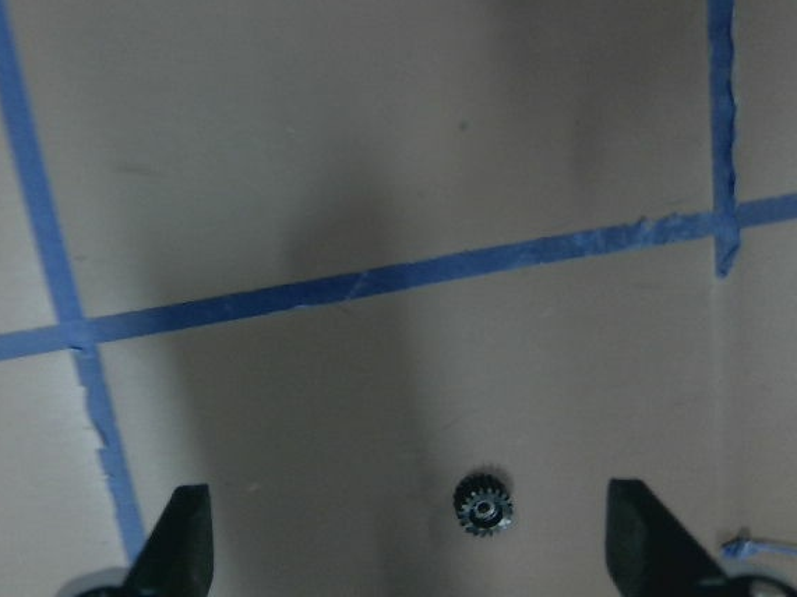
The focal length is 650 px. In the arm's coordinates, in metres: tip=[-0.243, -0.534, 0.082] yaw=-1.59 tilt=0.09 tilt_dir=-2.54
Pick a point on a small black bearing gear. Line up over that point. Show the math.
Small black bearing gear: at (482, 502)
Spot straight below the gripper: (375, 371)
Error right in the image ≈ 0.040 m
Error up in the image ≈ -0.054 m
Image right, in the arm's axes = (cos(yaw), sin(yaw)) = (cos(-1.59), sin(-1.59)) = (-0.019, -1.000)
Image up, in the arm's axes = (-sin(yaw), cos(yaw)) = (1.000, -0.019)
Move = error right × image right + error up × image up = 0.040 × (-0.019, -1.000) + (-0.054) × (1.000, -0.019) = (-0.055, -0.039) m
Goal = tip + move = (-0.243, -0.534) + (-0.055, -0.039) = (-0.298, -0.573) m
Distance to move = √((-0.055)² + (-0.039)²) = 0.067 m
Lined up before the move (within 0.02 m)? 0.067 ≥ 0.02, so no
